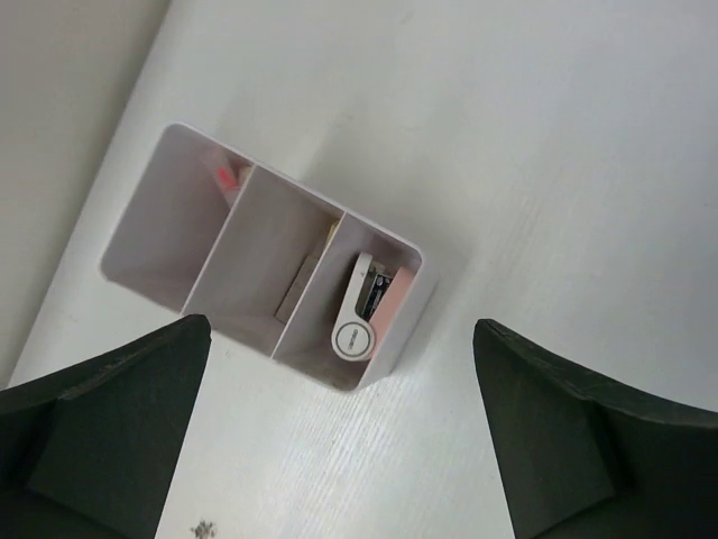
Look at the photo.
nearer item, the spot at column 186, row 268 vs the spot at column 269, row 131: The spot at column 186, row 268.
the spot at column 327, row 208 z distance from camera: 29.3 cm.
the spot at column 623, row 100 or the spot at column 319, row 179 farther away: The spot at column 319, row 179.
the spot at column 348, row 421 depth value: 31.6 cm.
